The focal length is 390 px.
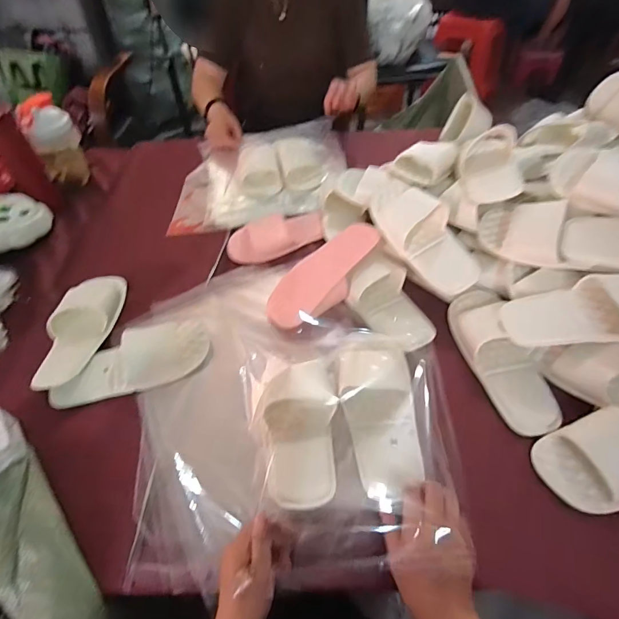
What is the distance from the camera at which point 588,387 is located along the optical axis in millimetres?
494

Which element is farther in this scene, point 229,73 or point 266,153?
point 229,73

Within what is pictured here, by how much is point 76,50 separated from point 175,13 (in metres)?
0.526

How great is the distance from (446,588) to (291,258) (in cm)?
53.7

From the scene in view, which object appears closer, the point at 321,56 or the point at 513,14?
the point at 321,56

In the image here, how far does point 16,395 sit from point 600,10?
280.0cm

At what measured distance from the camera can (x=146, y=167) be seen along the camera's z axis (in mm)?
949

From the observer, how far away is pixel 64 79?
4.715 ft

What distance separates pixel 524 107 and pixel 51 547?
8.190 feet

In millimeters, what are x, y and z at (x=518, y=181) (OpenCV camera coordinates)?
(328, -201, 620)

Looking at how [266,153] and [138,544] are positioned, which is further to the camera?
[266,153]

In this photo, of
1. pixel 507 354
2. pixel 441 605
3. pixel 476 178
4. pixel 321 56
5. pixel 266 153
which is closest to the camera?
pixel 441 605

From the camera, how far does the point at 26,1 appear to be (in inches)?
53.01

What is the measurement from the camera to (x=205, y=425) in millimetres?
524

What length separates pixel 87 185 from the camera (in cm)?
91.3

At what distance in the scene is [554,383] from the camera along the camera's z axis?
53.8cm

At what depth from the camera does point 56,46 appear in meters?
1.418

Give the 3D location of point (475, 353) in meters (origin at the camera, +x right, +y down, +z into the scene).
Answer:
(0.232, 0.062, 0.554)

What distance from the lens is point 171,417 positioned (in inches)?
21.31

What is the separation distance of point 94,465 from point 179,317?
24.0 centimetres

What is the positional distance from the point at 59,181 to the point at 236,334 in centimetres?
63.7

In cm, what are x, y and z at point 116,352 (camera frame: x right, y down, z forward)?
(-29.6, 6.5, 60.5)

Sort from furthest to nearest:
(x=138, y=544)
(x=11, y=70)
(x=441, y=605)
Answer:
(x=11, y=70)
(x=138, y=544)
(x=441, y=605)
